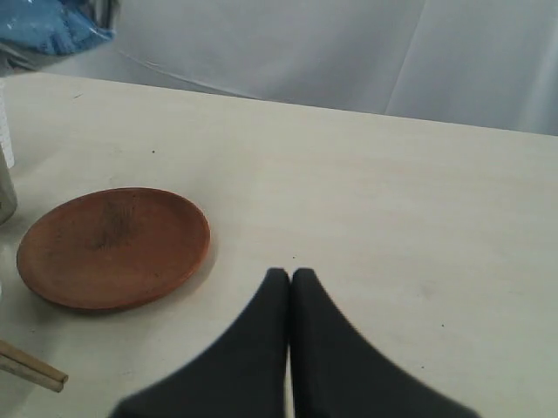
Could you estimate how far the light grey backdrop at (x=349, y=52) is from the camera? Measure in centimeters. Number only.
85.0
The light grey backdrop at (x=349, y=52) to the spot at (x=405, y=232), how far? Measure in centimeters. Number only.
52.3
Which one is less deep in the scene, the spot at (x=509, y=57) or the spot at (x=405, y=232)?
spot at (x=405, y=232)
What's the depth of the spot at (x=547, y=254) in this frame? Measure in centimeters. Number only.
42.0
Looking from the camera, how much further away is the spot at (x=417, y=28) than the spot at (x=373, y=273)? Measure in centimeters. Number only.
42.2
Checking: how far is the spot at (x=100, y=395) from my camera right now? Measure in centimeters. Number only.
27.5
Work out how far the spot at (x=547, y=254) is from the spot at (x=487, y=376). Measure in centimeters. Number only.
17.7
